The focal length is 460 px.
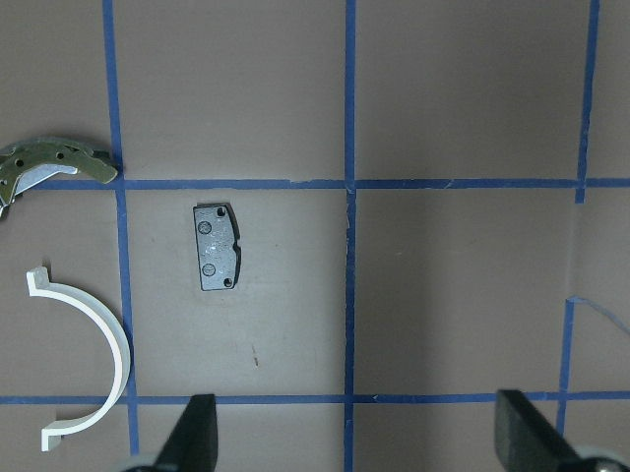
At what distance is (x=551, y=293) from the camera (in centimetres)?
49.6

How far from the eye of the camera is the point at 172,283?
0.490 m

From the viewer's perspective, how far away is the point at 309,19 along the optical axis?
1.485 ft

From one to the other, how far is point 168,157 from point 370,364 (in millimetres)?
310

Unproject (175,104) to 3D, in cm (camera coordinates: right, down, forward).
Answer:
(-14.4, -13.5, 46.3)

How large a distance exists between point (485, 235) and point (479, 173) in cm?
6.6

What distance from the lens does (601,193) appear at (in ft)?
1.579

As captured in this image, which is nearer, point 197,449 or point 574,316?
point 197,449

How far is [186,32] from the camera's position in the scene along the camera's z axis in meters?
0.453

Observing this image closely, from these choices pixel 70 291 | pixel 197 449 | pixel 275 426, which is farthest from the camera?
pixel 275 426

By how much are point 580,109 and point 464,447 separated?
0.390m

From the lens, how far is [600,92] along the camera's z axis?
0.466 meters

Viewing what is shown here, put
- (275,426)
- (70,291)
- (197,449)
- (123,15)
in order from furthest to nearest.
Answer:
1. (275,426)
2. (70,291)
3. (123,15)
4. (197,449)

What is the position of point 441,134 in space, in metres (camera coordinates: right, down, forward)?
(0.128, -0.107, 0.470)

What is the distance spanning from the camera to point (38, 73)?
457 millimetres

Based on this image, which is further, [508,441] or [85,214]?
[85,214]

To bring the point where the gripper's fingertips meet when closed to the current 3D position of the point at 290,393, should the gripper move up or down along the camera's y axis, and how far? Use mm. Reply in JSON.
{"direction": "down", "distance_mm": 117}

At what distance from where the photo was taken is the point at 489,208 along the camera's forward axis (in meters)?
0.482

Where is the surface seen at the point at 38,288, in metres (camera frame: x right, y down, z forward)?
(-0.286, 0.052, 0.467)

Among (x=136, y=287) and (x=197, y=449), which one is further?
(x=136, y=287)

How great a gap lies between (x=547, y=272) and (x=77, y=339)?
516 mm

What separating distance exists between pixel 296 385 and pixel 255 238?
0.563 feet

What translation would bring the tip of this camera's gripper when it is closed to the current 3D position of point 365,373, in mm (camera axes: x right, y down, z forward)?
(41, 93, 347)

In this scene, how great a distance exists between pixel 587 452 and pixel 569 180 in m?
0.316

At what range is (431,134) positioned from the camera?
47.0 centimetres

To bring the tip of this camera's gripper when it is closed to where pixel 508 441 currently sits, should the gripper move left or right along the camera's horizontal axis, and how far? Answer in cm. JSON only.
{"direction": "right", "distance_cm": 4.4}

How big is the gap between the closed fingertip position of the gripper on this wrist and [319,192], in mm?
334
